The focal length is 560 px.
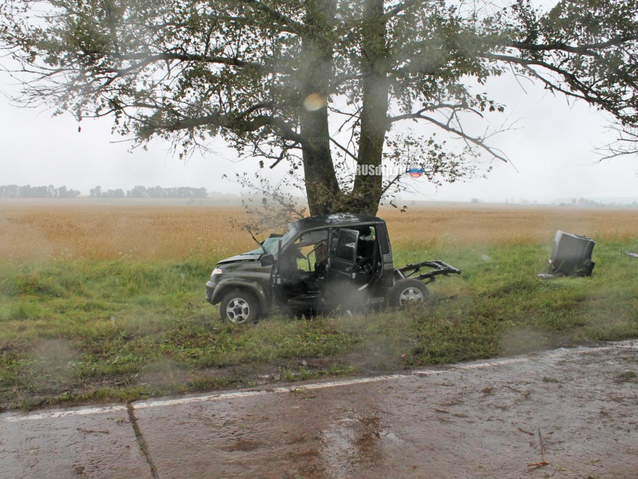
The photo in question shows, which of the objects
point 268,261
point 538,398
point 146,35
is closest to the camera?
point 538,398

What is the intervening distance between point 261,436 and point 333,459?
66 centimetres

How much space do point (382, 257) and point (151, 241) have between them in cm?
1113

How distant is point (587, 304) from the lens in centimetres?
927

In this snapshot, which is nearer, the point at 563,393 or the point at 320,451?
the point at 320,451

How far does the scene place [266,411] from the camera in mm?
4723

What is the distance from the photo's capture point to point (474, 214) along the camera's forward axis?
60781 mm

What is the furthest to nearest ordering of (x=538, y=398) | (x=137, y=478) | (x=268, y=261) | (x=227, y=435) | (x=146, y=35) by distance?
(x=146, y=35) > (x=268, y=261) > (x=538, y=398) > (x=227, y=435) > (x=137, y=478)

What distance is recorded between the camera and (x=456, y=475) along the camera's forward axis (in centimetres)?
367

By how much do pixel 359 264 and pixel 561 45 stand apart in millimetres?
6790

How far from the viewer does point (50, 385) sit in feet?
17.4

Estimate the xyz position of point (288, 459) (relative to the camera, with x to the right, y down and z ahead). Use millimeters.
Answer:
(-215, 1529, 3865)

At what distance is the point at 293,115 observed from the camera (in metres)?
9.93

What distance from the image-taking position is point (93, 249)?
15.8m

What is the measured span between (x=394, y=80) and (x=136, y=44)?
15.1ft

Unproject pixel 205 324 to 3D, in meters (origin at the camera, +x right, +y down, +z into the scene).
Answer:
(-1.64, 1.23, 8.03)

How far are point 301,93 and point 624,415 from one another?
6.98 metres

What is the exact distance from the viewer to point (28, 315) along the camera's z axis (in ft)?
30.3

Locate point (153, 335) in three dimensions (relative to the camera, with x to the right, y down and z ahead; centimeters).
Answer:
(-219, 127, 735)

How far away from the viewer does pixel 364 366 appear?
6.00 metres

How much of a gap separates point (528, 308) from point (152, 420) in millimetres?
6527

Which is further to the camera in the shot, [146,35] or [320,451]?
[146,35]

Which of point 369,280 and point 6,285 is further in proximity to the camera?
point 6,285
